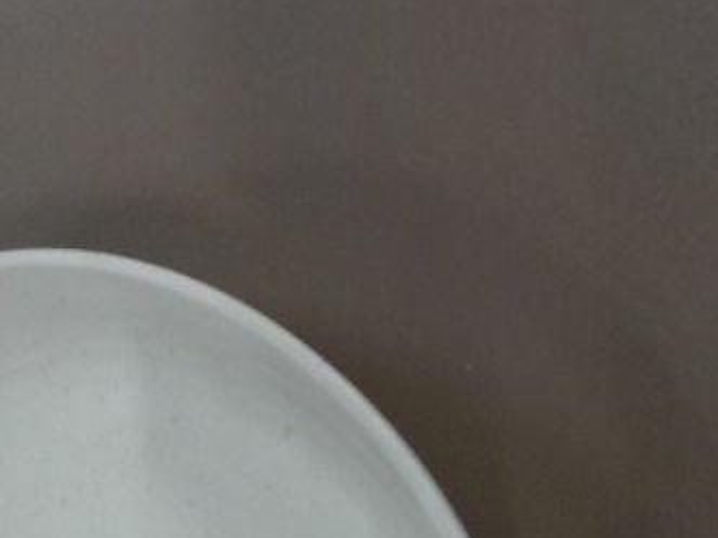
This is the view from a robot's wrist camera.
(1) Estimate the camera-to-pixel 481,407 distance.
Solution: Pixel 481,407 sits about 0.182 m away.
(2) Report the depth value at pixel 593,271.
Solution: I'd say 0.173 m.
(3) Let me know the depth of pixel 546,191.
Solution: Roughly 0.177 m from the viewpoint.
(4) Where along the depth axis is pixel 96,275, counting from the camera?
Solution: 0.188 m from the camera.
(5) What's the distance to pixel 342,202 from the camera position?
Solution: Close to 0.194 m.
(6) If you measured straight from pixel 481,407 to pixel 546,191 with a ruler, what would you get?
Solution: I'd say 0.041 m.
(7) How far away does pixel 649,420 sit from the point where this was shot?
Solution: Estimated at 0.169 m.
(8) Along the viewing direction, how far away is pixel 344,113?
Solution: Somewhere near 0.194 m.
